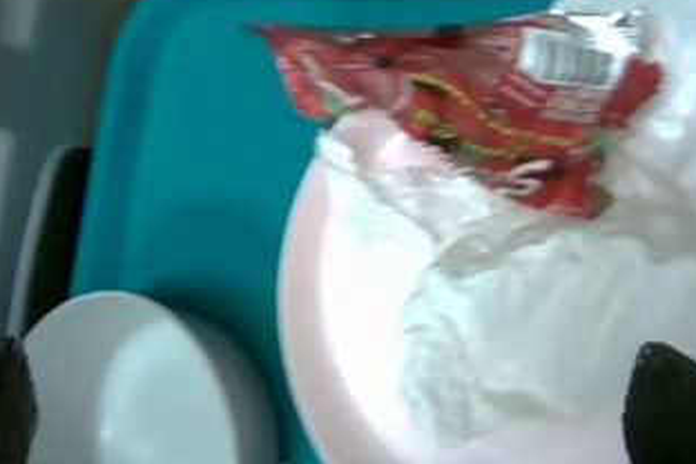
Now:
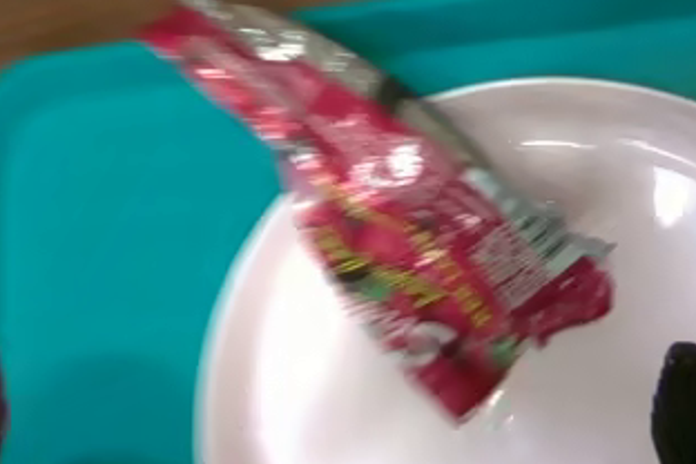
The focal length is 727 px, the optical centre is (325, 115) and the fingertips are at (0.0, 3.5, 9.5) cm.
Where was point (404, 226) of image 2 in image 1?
[480, 108]
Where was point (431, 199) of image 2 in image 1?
[497, 86]
